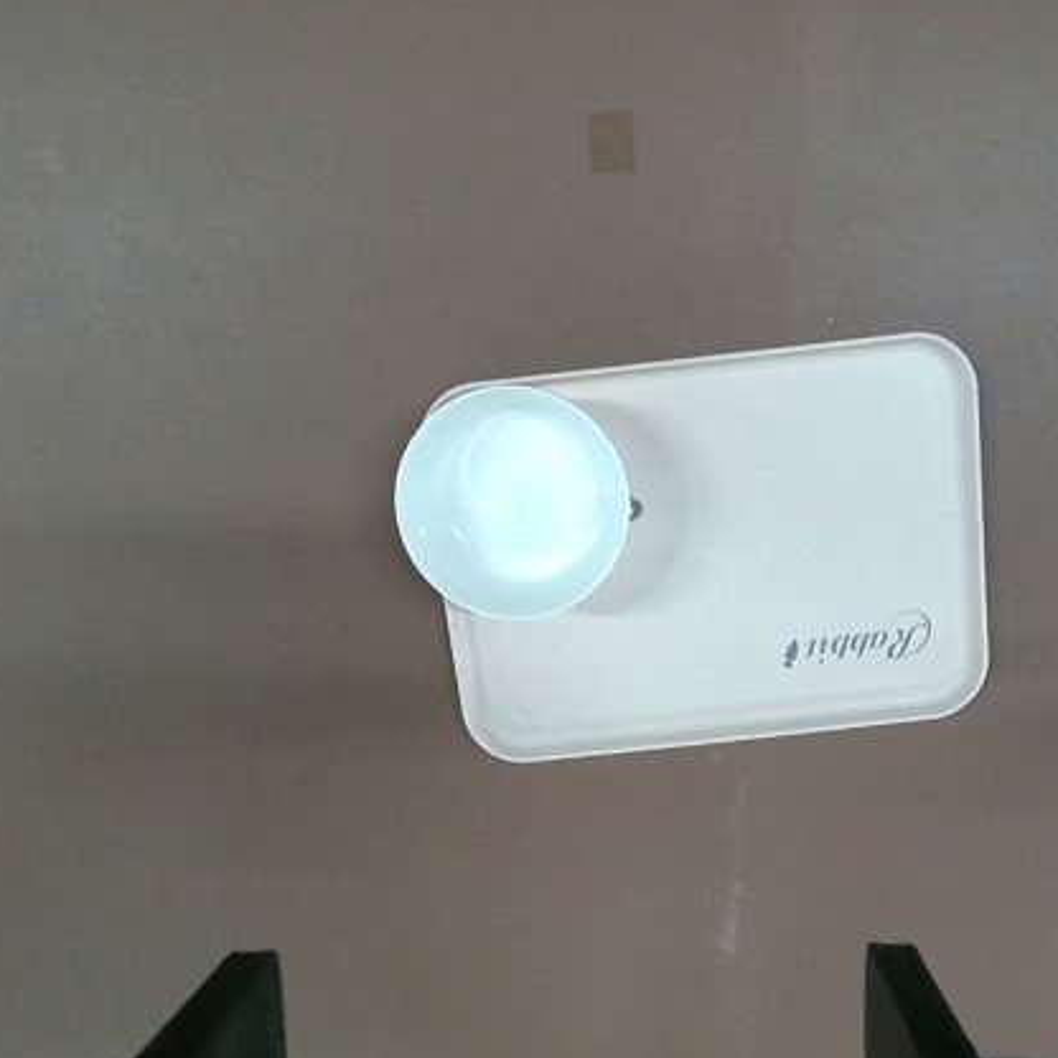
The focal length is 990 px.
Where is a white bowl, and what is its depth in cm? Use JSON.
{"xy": [512, 481], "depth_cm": 53.2}
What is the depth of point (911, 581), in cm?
56.2
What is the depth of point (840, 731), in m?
0.58
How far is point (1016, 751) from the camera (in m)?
0.59
